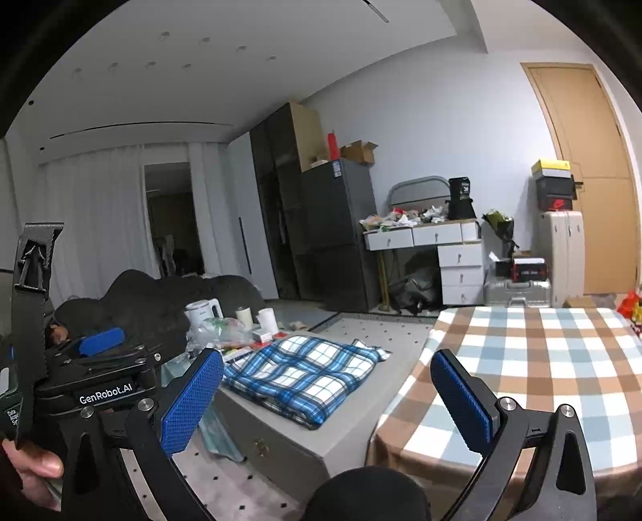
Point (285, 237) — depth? 2.374 metres
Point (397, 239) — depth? 1.717 metres
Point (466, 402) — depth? 0.077 metres
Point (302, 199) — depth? 2.102 metres
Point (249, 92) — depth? 1.707 metres
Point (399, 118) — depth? 1.811 metres
